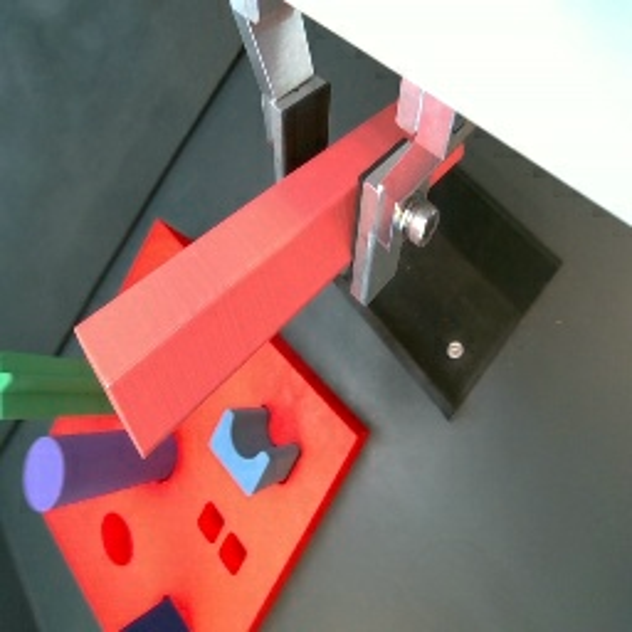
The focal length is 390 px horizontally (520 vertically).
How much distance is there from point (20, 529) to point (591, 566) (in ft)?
1.76

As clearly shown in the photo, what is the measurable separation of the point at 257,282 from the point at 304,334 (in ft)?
0.73

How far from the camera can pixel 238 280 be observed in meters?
0.11

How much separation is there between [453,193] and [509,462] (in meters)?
0.15

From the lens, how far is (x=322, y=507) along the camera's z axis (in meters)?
0.28

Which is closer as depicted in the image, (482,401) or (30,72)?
(482,401)

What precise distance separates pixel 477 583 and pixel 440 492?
52 millimetres

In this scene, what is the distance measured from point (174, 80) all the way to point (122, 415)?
13.91 inches

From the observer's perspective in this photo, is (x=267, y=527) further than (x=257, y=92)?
No

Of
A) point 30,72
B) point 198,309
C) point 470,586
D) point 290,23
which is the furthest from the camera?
point 30,72

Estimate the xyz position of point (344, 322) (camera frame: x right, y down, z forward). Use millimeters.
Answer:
(30, 2, 328)

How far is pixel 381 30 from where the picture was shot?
0.259 feet

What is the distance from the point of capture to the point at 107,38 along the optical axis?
0.35 meters

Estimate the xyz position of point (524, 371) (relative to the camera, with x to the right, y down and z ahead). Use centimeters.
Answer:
(15.7, 2.9, 27.8)

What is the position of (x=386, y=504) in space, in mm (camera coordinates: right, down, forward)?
(60, 109, 300)

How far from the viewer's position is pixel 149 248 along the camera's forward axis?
0.34m

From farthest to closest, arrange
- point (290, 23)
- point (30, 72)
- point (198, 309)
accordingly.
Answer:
point (30, 72)
point (290, 23)
point (198, 309)

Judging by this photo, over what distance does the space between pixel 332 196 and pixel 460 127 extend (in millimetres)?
45

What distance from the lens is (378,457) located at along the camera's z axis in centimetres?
30.6

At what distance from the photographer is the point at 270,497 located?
28.1 cm

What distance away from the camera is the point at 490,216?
26.8 centimetres

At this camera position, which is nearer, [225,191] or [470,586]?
[470,586]

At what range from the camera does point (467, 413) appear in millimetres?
288
